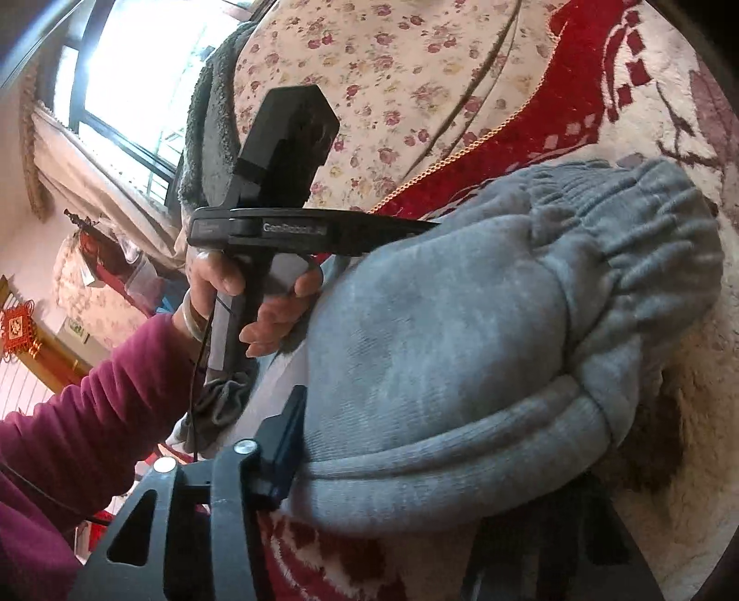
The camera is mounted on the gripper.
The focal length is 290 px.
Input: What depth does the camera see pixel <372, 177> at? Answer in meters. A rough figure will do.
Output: Maybe 0.41 m.
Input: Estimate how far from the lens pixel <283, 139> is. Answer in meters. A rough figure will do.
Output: It's 0.13 m away.
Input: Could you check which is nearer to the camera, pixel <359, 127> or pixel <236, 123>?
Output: Pixel <359, 127>, by the look of it.
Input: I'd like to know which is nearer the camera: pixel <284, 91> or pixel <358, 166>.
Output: That's pixel <284, 91>.
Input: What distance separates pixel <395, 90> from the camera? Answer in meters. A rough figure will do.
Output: It's roughly 0.33 m from the lens.
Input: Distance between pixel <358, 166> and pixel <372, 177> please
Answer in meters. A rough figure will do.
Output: Just about 0.04 m.
